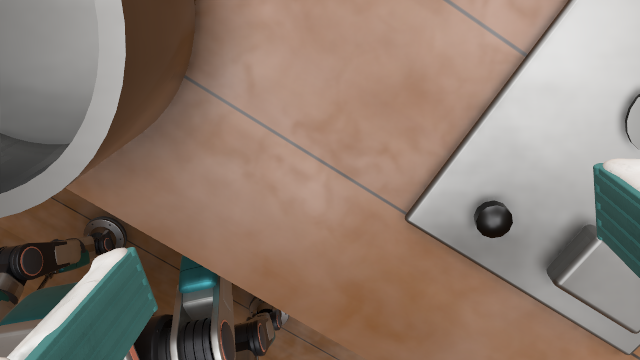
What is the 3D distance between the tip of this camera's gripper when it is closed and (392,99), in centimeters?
22.3

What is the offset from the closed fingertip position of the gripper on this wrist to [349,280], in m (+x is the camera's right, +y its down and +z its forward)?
(0.012, 0.062, 0.260)

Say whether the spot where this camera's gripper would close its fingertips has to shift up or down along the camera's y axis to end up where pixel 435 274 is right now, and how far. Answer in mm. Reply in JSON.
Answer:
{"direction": "down", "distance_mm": 56}

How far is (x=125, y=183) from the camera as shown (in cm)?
41.5

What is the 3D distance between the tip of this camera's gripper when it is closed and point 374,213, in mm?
239

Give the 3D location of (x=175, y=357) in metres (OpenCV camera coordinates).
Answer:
(-0.196, 0.240, 0.723)

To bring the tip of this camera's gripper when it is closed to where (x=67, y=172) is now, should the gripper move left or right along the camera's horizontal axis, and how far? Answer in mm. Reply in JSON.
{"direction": "left", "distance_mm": 145}

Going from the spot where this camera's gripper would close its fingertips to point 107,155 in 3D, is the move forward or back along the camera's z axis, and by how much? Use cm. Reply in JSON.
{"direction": "forward", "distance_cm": 14.8}

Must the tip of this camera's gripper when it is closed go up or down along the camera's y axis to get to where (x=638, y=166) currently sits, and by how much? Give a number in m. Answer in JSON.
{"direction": "up", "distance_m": 0.023}

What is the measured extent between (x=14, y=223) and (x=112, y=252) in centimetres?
125.4

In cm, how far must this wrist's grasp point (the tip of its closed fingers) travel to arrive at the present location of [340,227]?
24.4

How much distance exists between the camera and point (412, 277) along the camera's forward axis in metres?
0.43

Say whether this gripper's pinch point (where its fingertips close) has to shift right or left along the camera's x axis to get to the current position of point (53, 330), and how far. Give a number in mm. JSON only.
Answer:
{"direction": "left", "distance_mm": 80}

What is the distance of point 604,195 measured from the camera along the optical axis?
15.3cm

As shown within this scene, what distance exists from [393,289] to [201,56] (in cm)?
23.3

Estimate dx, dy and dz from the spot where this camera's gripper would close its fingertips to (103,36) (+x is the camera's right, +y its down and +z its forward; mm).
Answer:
(-115, -88, 84)

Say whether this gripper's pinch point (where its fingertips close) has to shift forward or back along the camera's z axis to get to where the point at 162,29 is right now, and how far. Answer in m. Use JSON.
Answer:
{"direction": "forward", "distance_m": 0.132}

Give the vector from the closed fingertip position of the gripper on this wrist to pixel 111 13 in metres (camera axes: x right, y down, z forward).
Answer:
(-0.110, -0.098, 0.080)

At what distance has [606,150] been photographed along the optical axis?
1.216 ft

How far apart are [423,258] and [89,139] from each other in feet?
0.85
